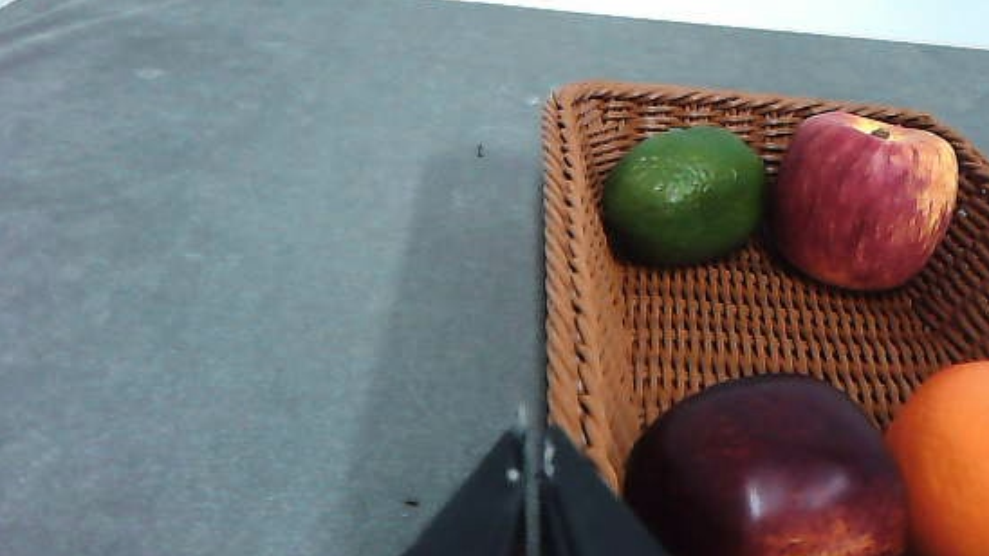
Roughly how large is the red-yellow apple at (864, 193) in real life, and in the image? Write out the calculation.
True size ≈ 6.8 cm
Endpoints: (844, 285), (880, 123)
Size in the image = √((880 - 844)² + (285 - 123)²) = 166 px
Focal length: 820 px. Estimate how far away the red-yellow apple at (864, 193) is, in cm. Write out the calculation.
Depth = focal length × true size / size in the image = 820 × 6.8 / 166 = 33.6 cm
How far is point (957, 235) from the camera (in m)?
0.35
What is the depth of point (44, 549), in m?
0.23
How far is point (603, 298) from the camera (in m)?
0.28
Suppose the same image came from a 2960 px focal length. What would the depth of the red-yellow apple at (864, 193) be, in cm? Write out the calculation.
Depth = focal length × true size / size in the image = 2960 × 6.8 / 166 = 121.3 cm
